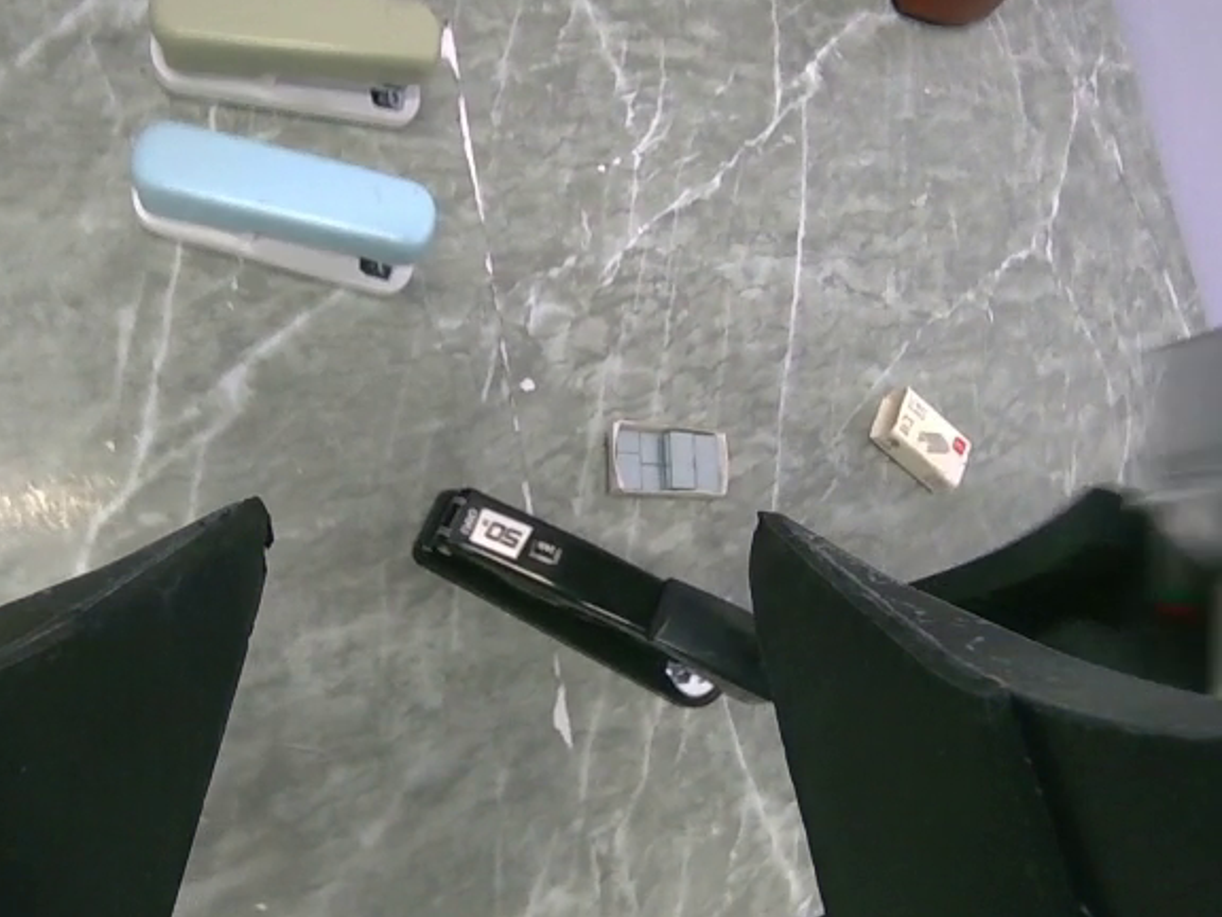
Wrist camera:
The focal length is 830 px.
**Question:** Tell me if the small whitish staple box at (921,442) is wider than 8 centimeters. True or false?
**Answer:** False.

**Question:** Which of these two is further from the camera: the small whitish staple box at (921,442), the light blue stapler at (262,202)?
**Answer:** The small whitish staple box sits farther back.

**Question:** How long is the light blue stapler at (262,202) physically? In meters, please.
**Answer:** It comes to about 0.102 meters.

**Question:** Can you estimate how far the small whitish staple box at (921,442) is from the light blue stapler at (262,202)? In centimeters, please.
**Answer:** Just about 34.7 centimeters.

